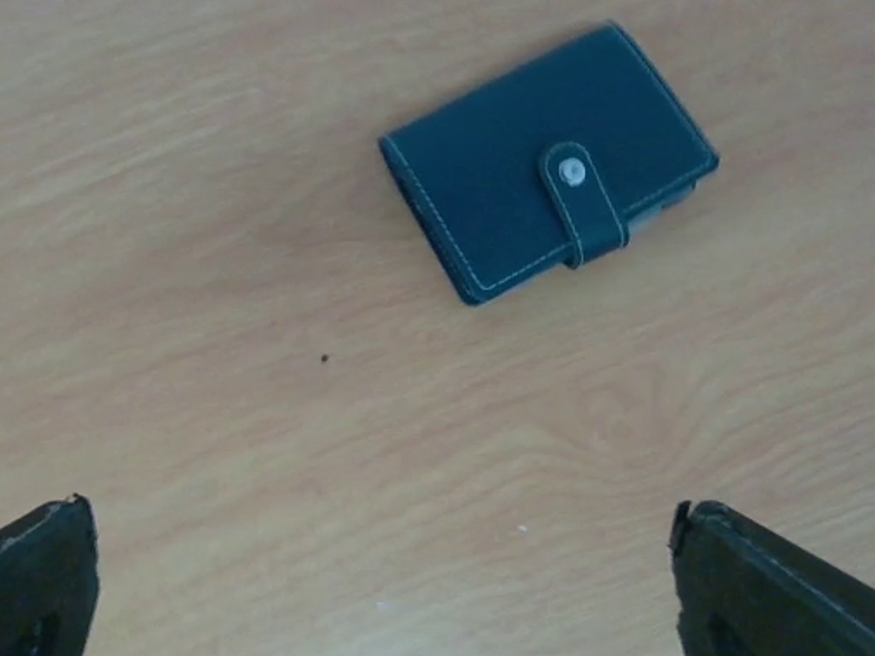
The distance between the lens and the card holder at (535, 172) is 10 in.
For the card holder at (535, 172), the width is 4 in.
